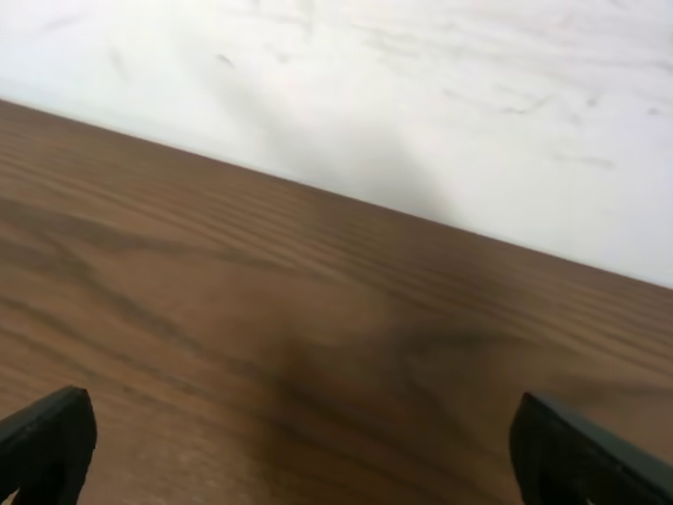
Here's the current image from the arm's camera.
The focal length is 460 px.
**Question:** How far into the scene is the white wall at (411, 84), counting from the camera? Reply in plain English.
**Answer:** It's roughly 0.270 m from the lens.

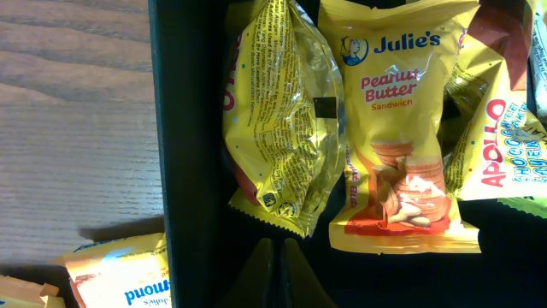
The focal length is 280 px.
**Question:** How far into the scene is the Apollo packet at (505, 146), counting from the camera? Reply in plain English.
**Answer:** It's roughly 0.111 m from the lens.

